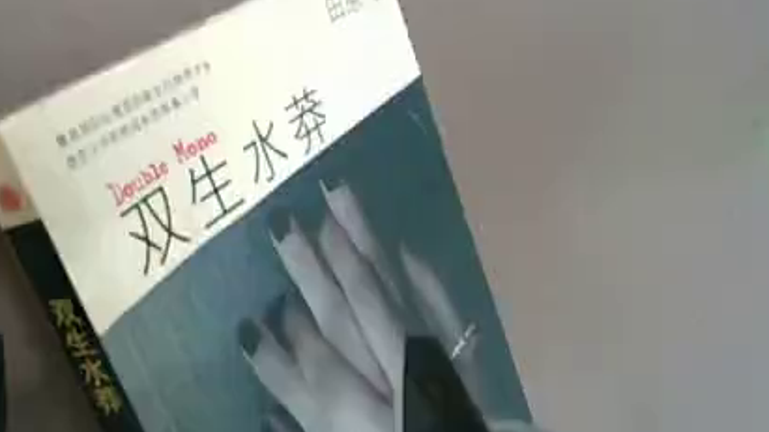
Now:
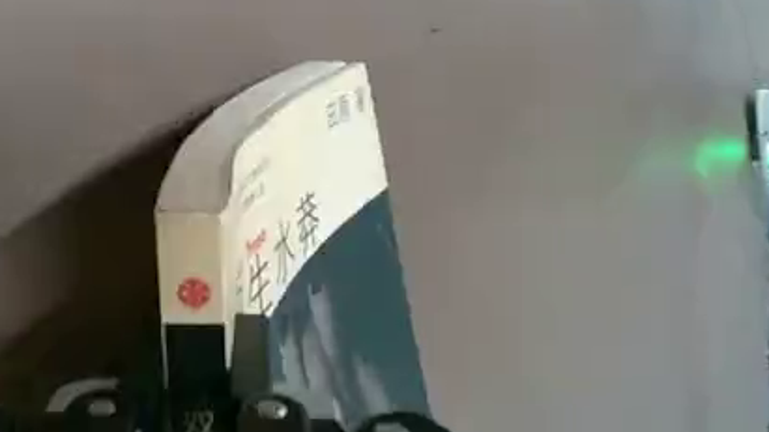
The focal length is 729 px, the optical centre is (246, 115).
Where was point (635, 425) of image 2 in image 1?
[754, 403]
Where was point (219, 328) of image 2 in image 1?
moved
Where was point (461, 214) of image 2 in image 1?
[561, 163]
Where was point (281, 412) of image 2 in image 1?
on the gripper
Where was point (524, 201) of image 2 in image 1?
[634, 157]
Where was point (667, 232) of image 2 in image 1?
out of view
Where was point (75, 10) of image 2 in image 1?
out of view
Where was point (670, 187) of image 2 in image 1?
out of view
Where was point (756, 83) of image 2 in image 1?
out of view
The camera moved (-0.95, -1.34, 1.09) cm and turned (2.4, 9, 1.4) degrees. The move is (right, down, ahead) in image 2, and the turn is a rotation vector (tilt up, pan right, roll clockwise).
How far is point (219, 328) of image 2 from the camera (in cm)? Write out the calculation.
Same point in image 1: it moved, so can't triangulate
Estimated depth ≈ 12.8 cm
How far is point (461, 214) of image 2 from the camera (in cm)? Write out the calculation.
Same point in image 1: (561, 163)
Lens distortion: small
With the camera's turn undone = (561, 163) rotated by (-2.4, -9, -1.4) degrees = (435, 184)
Disparity in y = 184 − 214 = -30 px
Pixels from centre = 184 − 115 = 69 px
Depth = (focal length × move down − pixels from centre × move ahead) ÷ disparity = (729 × (-1.34) − 69 × 1.09) ÷ (-30) = (-976.86 − 75.21) ÷ (-30) = -1052.07 ÷ (-30) = 35.1 cm
